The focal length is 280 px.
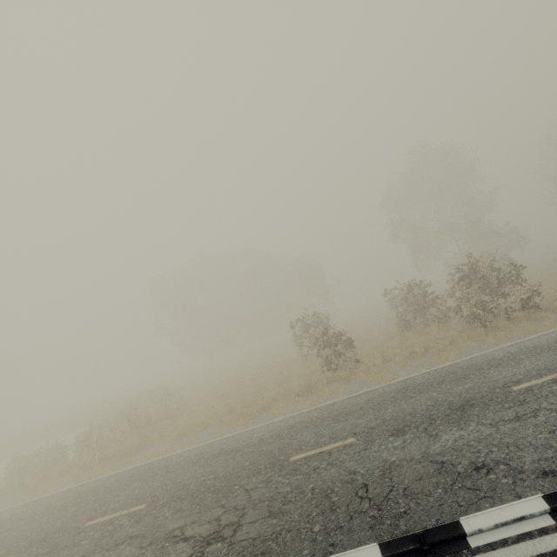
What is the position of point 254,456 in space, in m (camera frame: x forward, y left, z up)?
(8.10, 0.70, -5.18)

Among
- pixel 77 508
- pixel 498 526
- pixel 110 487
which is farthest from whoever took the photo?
pixel 110 487

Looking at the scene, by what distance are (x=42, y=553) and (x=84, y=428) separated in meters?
24.8

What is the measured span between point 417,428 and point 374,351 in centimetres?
1013

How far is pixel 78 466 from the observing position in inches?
532

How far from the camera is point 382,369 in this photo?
12812mm

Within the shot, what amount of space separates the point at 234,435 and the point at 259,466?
3.60 m

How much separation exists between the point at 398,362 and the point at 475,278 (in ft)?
19.3

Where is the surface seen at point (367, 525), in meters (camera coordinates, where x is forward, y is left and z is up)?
(4.50, -1.44, -3.98)

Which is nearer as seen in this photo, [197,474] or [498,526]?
[498,526]

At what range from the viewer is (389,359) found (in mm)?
14625

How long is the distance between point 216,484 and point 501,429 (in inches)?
266

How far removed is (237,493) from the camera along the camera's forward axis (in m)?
6.52

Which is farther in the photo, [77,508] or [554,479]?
[77,508]

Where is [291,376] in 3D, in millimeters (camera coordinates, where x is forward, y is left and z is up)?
(17781, -806, -6251)

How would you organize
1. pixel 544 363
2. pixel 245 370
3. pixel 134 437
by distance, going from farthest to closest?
pixel 245 370 > pixel 134 437 > pixel 544 363

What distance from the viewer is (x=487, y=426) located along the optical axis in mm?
5844

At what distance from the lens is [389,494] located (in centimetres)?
495

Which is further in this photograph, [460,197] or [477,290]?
[460,197]
